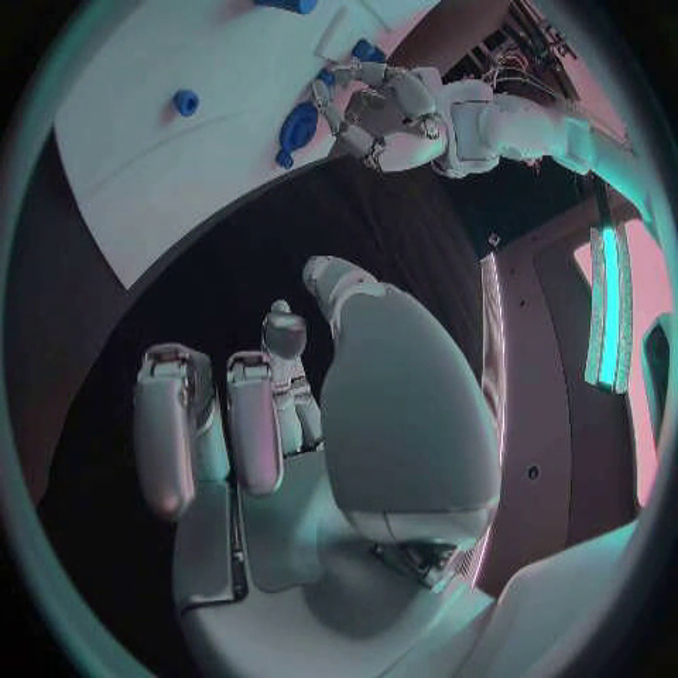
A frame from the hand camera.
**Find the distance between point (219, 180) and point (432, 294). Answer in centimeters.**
126.8 cm

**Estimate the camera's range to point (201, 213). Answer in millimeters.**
167 mm

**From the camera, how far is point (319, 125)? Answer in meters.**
0.219 m

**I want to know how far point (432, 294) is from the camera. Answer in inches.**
45.4 in

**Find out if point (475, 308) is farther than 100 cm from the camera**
yes

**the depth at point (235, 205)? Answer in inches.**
8.5 in

